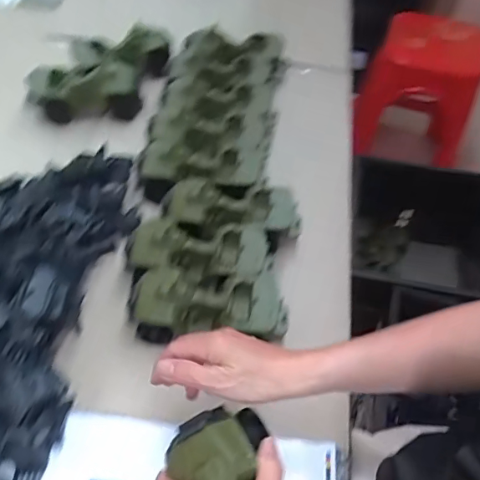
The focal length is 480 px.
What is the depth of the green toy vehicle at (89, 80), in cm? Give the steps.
Opposite edges: (26, 77), (164, 71)
True size: about 24.1 cm
Size in the image = sqrt((164 - 26)^2 + (77 - 71)^2) = 138 px
Depth = focal length * true size / size in the image = 480 * 24.1 / 138 = 83.8 cm
